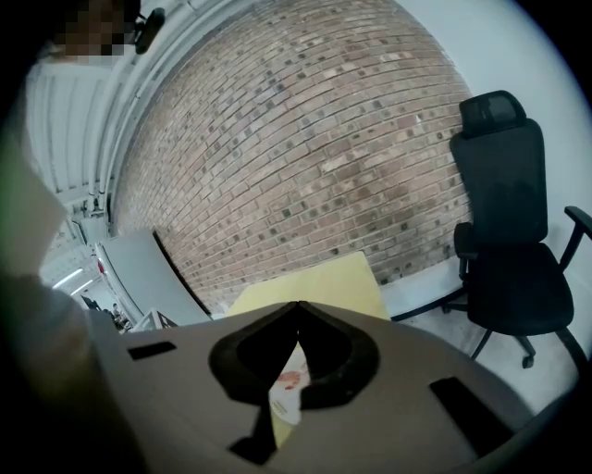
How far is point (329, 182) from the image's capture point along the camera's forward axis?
62.3 cm

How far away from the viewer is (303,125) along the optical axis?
55.1cm

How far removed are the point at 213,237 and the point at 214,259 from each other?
0.642ft

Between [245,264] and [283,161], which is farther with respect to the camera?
[245,264]

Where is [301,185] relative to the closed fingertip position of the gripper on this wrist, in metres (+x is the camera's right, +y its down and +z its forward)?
(0.027, -0.278, 0.548)

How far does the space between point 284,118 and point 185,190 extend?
0.81 meters

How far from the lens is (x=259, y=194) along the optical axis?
2.340ft

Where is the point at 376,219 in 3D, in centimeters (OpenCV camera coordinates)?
(38.8, -6.0, 63.0)

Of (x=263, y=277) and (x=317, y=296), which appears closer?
(x=317, y=296)

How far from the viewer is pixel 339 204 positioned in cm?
64.6

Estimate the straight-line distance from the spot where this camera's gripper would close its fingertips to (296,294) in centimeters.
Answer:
38.4

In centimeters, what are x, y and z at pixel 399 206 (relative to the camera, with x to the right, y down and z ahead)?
(49.4, -12.2, 58.2)

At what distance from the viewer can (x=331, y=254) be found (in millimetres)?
744

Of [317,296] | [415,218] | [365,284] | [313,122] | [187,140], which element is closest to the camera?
[365,284]

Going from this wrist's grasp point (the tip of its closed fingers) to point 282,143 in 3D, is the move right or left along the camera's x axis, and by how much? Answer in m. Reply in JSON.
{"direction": "left", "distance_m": 0.062}

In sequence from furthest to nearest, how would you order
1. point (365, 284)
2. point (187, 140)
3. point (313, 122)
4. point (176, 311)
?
point (176, 311), point (187, 140), point (313, 122), point (365, 284)

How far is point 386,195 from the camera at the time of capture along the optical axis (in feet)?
1.91

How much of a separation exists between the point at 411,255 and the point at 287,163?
0.82 metres

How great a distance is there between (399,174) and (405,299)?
730mm

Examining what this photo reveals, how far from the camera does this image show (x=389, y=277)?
714 mm

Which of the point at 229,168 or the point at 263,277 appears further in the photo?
the point at 263,277

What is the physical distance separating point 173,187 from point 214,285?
87.6 centimetres

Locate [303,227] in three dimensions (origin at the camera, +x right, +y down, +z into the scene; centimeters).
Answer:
(3.6, -2.5, 72.5)

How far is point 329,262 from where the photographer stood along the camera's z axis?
0.55m

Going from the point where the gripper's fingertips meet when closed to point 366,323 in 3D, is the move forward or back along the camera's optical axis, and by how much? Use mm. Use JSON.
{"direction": "back", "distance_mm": 38}

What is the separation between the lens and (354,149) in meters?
0.55

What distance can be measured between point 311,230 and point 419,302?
2.772 ft
